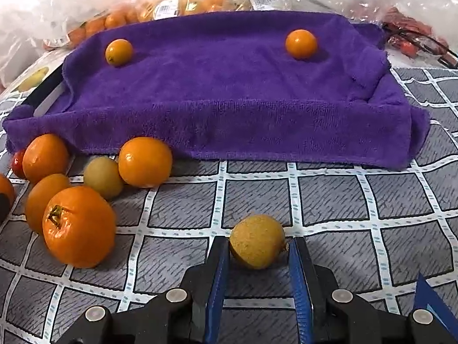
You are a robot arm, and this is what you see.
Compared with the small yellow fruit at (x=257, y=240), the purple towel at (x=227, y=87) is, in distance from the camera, farther.
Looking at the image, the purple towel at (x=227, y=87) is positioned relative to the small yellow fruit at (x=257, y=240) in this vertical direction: up.
